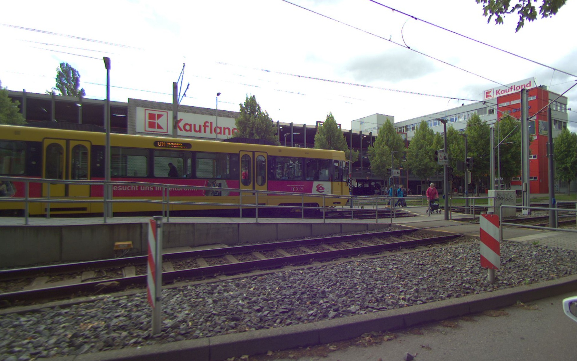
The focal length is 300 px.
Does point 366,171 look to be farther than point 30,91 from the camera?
Yes

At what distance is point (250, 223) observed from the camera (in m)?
8.30

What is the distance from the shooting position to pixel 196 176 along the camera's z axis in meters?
13.0

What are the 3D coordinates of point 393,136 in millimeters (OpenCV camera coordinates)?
(15053, -6563, 43413)

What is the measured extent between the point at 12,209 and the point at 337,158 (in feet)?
46.1

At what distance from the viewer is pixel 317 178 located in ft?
52.3

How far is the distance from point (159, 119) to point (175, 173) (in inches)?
1007

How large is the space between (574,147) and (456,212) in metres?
57.8

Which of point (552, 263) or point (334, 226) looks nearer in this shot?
point (552, 263)

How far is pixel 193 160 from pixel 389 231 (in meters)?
8.50

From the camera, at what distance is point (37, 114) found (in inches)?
1456

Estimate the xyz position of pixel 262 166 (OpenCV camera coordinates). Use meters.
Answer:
(-1.38, -0.76, 14.61)

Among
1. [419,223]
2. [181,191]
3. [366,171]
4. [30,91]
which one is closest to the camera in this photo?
[419,223]

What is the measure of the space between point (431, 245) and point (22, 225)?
9254 millimetres

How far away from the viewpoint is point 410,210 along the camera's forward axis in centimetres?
1772

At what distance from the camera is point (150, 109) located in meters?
35.8

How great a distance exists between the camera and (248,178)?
14050 mm

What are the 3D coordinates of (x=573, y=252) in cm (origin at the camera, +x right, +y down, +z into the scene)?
(585, 138, 613)

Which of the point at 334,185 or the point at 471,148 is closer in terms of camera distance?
the point at 334,185

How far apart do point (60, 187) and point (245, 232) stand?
7585mm

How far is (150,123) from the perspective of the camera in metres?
35.8

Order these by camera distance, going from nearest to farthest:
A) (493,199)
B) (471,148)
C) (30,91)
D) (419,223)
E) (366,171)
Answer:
(419,223)
(493,199)
(30,91)
(471,148)
(366,171)

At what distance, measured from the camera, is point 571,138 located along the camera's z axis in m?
54.8
